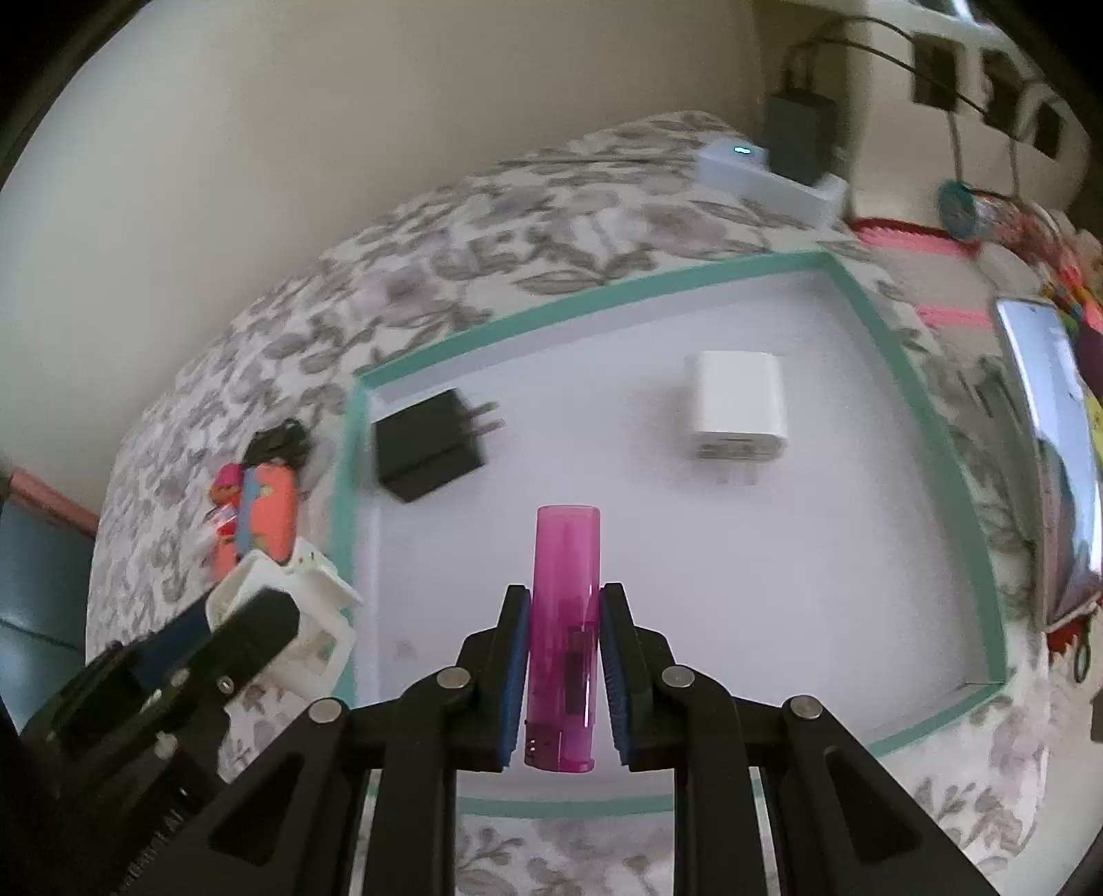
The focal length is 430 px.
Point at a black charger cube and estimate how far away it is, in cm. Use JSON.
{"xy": [427, 446], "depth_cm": 19.9}
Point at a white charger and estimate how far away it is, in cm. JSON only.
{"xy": [737, 400], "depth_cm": 16.1}
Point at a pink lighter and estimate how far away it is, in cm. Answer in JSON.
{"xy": [569, 533], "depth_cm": 12.3}
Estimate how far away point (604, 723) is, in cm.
15.4
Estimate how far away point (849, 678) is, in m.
0.129
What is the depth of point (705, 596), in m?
0.162
